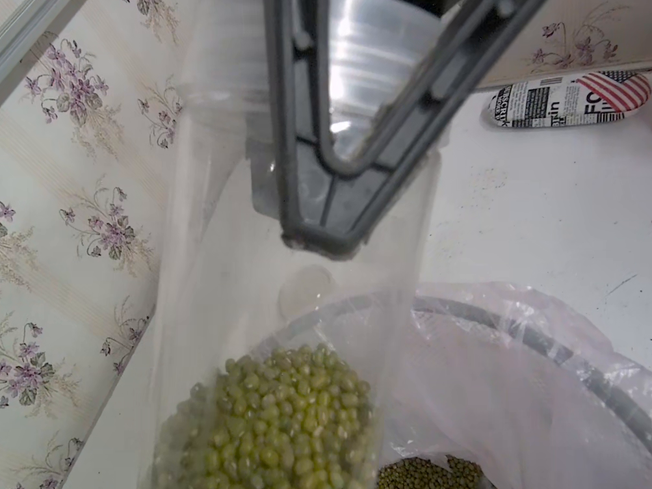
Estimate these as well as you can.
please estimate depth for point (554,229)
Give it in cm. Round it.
54 centimeters
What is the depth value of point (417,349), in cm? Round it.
24 centimeters
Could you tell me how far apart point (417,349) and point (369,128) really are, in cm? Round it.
18 centimeters
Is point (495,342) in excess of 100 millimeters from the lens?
Yes
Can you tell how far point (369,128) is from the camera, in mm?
86 millimeters
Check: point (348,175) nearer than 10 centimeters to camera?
Yes
